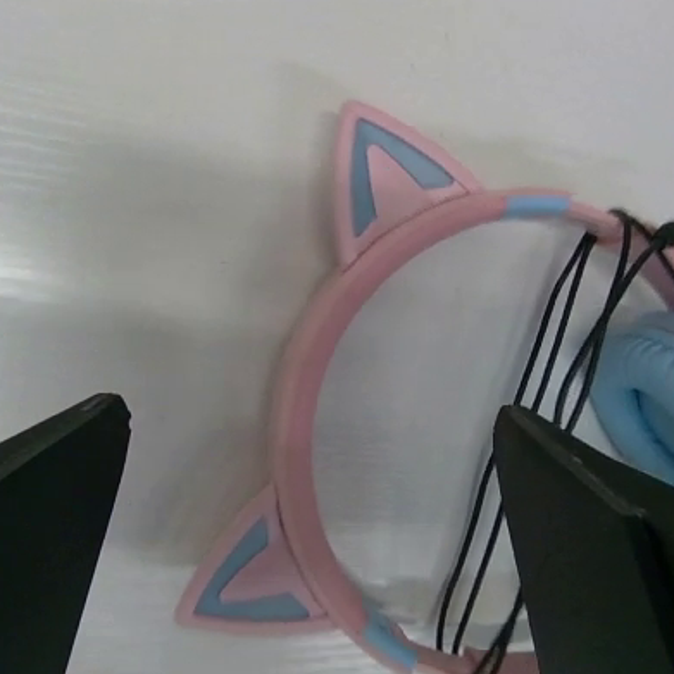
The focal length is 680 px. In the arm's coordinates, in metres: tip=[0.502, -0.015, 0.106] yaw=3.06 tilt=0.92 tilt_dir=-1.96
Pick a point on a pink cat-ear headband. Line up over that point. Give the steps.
Pink cat-ear headband: at (302, 438)
Where the gripper would land: (227, 382)
Gap right in the picture ≈ 0.020 m
Gap up in the picture ≈ -0.017 m
Picture right, in the arm's axes = (cos(yaw), sin(yaw)) = (cos(3.06), sin(3.06)) = (-0.997, 0.082)
Picture up, in the arm's axes = (-sin(yaw), cos(yaw)) = (-0.082, -0.997)
Move = gap right × picture right + gap up × picture up = 0.020 × (-0.997, 0.082) + (-0.017) × (-0.082, -0.997) = (-0.019, 0.019) m
Target = tip + move = (0.502, -0.015) + (-0.019, 0.019) = (0.483, 0.004) m
Length of the move = √((-0.019)² + 0.019²) = 0.027 m
Lined up before the move (within 0.02 m)? 0.027 ≥ 0.02, so no
